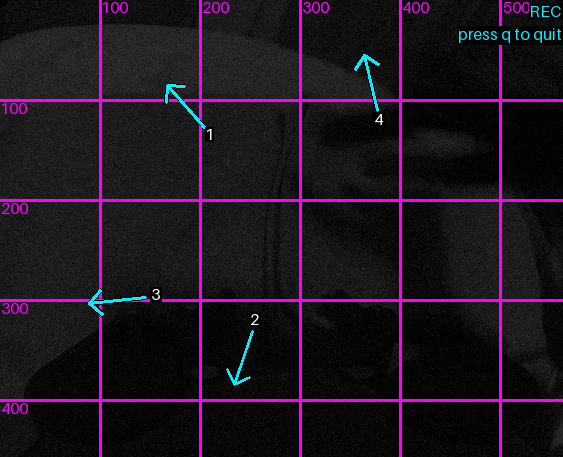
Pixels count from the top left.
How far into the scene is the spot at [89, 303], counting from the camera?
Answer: around 14.5 centimetres
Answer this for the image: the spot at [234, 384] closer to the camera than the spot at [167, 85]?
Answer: yes
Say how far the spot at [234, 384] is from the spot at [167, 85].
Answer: around 31.6 centimetres
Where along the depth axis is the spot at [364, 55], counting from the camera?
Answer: around 100.8 centimetres
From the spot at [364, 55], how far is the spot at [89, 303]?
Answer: around 135.7 centimetres
